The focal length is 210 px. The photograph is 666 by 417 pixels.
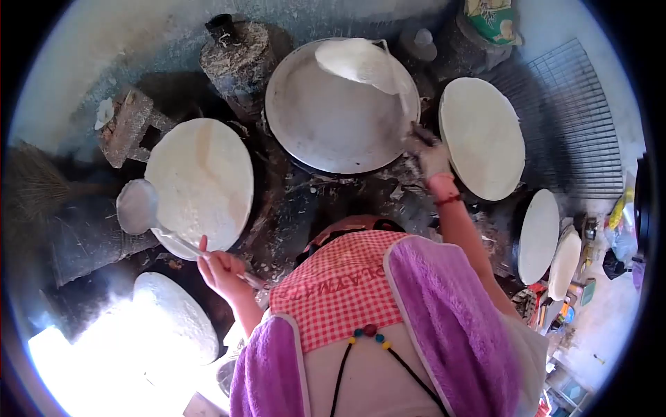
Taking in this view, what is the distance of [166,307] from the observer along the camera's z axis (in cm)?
46.7

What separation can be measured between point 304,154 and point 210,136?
25.2 cm

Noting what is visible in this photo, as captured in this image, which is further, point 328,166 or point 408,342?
point 328,166

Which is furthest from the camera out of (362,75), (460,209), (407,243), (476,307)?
(362,75)

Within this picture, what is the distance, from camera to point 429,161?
0.383 m

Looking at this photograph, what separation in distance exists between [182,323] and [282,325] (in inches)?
20.68

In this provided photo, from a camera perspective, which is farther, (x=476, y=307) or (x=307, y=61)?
(x=307, y=61)

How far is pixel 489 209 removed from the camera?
0.709 metres

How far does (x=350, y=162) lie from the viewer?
47.5 centimetres

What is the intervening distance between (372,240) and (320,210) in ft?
3.276

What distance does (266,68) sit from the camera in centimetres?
64.0

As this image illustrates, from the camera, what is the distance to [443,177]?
14.67 inches

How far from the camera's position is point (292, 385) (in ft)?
0.509

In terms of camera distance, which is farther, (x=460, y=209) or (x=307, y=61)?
(x=307, y=61)

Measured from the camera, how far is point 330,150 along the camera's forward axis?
47.0 cm

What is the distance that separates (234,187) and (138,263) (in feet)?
3.510

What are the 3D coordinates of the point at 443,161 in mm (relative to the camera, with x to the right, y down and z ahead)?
(235, -91, 377)

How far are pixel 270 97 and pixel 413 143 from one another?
346 mm

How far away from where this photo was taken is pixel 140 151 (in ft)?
1.688

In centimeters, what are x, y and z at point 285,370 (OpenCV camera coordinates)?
(-4.3, 17.1, 17.1)

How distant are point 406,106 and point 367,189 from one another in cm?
86.3

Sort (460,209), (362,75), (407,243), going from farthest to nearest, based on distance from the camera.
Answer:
(362,75), (460,209), (407,243)

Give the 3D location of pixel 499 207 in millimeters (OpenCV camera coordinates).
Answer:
(678, 1, 632)
